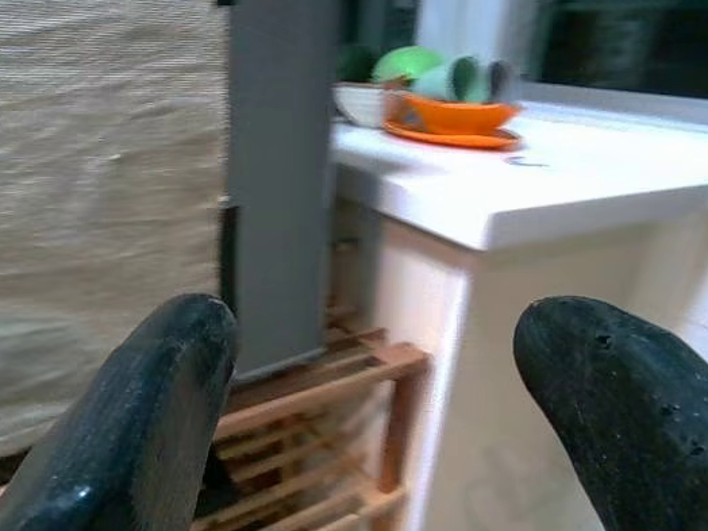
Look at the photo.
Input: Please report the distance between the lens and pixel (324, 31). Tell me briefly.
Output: It's roughly 37.7 centimeters from the lens.
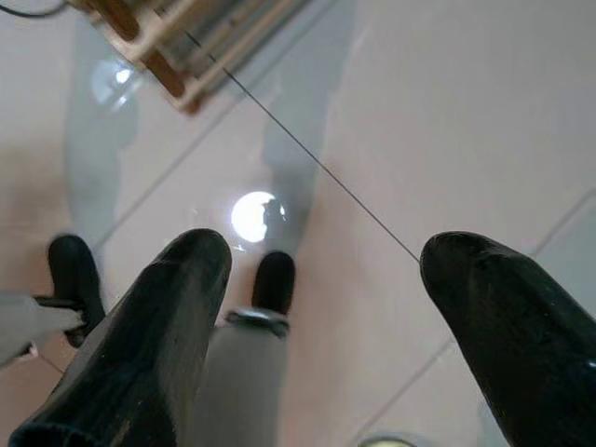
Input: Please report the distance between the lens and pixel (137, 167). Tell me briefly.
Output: It's roughly 65.9 centimeters from the lens.
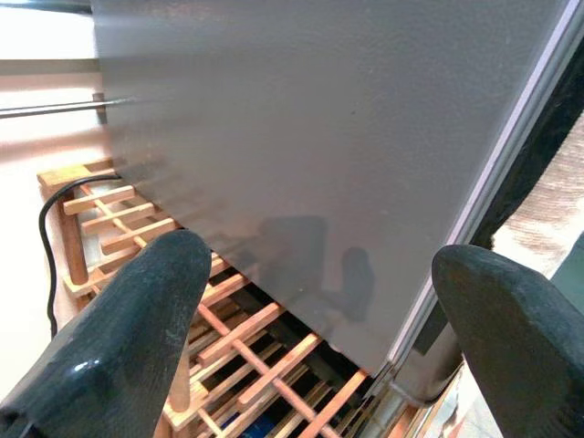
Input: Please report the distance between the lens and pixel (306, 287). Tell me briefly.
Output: It's roughly 30.0 centimeters from the lens.
